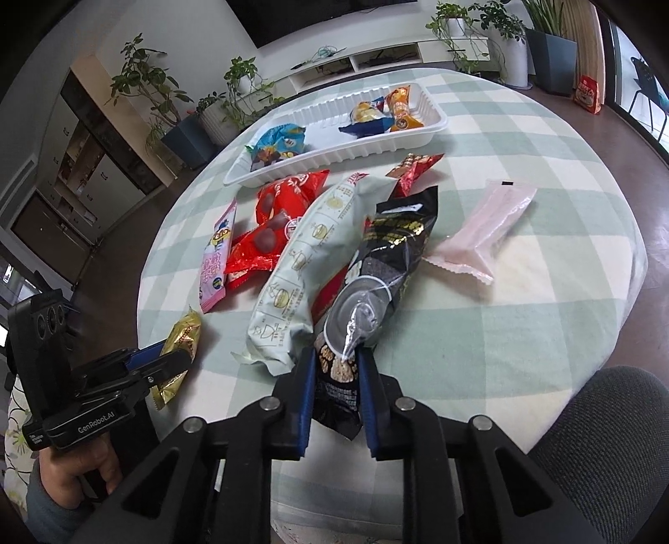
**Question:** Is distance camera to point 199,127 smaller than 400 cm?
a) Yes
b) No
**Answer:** a

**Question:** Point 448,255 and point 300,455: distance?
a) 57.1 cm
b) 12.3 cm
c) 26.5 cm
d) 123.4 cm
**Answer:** b

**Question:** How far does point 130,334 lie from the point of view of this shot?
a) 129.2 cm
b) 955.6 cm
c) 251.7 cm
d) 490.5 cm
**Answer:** a

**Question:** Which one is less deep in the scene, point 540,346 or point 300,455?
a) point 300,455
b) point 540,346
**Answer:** a

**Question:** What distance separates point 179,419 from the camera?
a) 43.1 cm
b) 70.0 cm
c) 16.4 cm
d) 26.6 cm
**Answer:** c

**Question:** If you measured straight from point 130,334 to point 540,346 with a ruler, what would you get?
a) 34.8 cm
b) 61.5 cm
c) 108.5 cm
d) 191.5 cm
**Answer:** d

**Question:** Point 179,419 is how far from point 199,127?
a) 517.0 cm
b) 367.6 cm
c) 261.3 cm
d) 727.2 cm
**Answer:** c

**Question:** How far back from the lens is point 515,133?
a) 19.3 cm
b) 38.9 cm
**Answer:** a

